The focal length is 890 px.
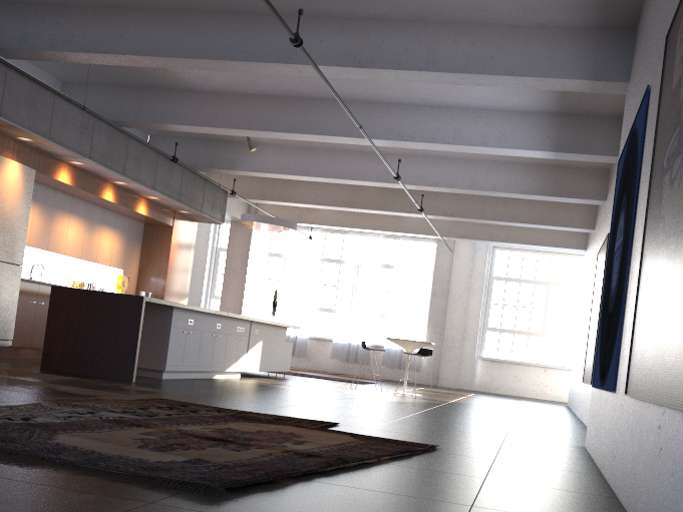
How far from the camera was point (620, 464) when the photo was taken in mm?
5047

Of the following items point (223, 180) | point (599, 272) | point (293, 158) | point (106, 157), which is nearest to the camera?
point (106, 157)

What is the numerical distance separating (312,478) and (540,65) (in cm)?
566

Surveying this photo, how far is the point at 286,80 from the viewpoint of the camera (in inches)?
456

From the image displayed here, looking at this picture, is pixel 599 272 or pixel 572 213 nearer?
pixel 599 272

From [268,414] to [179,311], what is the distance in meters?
3.93

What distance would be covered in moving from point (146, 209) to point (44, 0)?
212 inches

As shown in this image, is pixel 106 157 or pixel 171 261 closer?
pixel 106 157

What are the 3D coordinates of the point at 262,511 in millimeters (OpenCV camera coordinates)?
(-300, 968, 3303)

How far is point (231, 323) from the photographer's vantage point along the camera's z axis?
13042 millimetres

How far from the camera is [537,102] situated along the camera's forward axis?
11140 millimetres

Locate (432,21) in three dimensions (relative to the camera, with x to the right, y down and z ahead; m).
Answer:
(0.90, -2.31, 8.96)

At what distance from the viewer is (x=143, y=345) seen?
10995 mm

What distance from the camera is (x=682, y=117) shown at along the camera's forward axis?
13.6 feet

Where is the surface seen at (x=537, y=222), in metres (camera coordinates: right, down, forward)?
(3.75, -0.63, 17.08)

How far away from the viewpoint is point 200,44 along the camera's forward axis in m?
9.48

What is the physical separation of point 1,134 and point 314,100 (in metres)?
4.00

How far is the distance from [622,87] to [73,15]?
5796mm

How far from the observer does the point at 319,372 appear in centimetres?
2179

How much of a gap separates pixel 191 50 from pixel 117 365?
349cm

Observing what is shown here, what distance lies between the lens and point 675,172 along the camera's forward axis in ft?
13.6

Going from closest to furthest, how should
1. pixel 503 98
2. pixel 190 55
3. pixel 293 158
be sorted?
pixel 190 55 → pixel 503 98 → pixel 293 158

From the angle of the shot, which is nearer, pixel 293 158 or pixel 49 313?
pixel 49 313
